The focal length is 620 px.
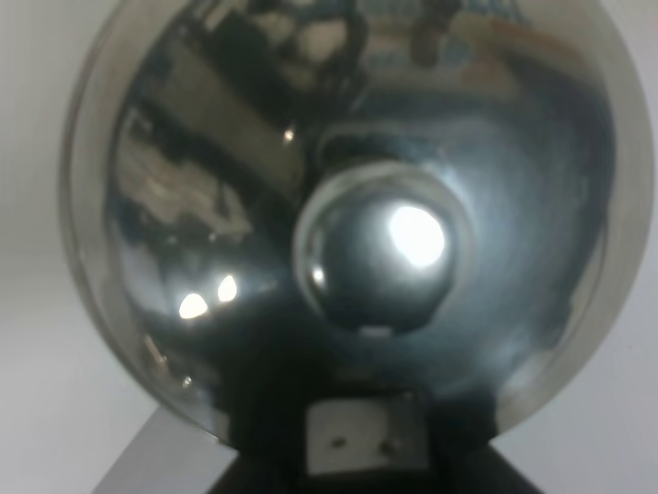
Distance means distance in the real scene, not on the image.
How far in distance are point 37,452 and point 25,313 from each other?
0.352 ft

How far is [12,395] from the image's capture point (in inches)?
10.60

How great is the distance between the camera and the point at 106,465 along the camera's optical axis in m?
0.370

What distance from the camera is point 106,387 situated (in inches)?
12.29

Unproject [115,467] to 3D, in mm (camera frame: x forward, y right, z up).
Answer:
(379, -129, -131)

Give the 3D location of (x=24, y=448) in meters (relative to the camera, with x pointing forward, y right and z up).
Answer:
(0.302, -0.147, -0.095)

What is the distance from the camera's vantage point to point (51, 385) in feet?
0.926

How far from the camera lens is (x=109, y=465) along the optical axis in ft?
1.221

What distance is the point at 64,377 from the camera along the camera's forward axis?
0.931ft

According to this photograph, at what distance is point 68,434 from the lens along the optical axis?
0.320m

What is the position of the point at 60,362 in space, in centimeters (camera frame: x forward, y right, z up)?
(27.6, -11.8, -5.0)

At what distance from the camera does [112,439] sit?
0.354 m

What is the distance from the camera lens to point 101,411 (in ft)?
1.065
